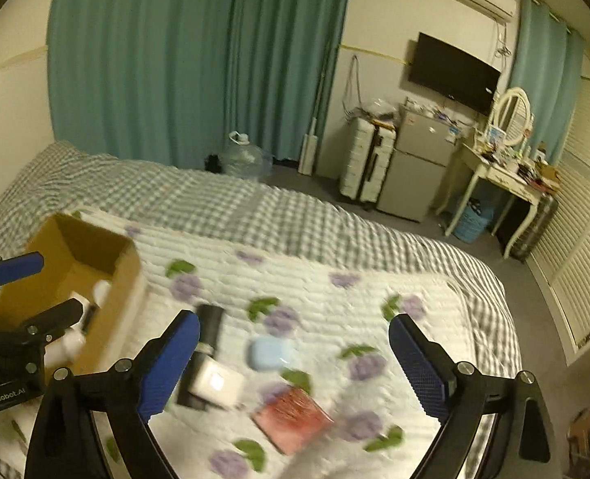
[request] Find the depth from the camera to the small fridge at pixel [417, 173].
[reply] 1592 millimeters
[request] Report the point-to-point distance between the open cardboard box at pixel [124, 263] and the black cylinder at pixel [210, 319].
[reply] 136 millimeters
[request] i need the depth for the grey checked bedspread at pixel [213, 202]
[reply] 455 millimeters
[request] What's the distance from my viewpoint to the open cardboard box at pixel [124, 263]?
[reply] 250 millimeters
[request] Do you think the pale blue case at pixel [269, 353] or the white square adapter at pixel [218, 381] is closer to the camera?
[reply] The white square adapter
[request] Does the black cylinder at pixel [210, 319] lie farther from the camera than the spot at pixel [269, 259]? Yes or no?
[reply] No
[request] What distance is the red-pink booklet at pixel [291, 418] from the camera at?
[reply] 239 millimeters
